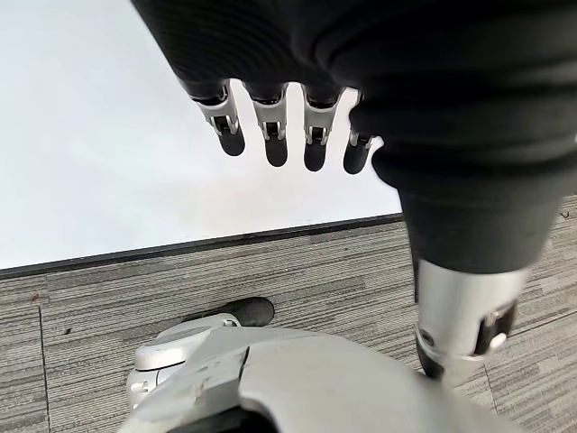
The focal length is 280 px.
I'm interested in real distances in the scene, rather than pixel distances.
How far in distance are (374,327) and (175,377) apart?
1.933 ft

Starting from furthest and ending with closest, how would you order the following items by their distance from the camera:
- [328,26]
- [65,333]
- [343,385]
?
[65,333] > [343,385] > [328,26]

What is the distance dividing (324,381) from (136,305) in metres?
0.566

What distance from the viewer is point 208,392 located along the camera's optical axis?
83 mm

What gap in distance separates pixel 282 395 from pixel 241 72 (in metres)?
0.091

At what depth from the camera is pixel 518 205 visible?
5.0 centimetres

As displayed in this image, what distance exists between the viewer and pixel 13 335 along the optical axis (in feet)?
1.607

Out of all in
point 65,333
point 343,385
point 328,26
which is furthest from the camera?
point 65,333

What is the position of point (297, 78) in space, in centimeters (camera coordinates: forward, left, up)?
(8.6, -0.1, 4.6)

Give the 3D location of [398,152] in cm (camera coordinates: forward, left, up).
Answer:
(5.8, -2.1, 1.6)

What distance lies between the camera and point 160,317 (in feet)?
1.783

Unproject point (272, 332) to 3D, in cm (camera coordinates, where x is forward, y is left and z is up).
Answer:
(13.0, 1.0, -4.6)

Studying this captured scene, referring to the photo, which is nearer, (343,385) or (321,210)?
(343,385)

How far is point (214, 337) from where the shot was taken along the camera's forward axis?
0.140 meters

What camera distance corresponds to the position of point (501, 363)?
679 mm

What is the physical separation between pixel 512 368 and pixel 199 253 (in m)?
0.783

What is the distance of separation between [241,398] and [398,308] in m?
0.635

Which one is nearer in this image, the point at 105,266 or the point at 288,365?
the point at 288,365

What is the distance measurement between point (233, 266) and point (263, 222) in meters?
0.118

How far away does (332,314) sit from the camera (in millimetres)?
610

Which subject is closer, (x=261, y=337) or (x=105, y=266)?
(x=261, y=337)

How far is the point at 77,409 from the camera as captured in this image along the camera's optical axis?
0.487 m

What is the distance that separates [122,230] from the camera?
49.3cm
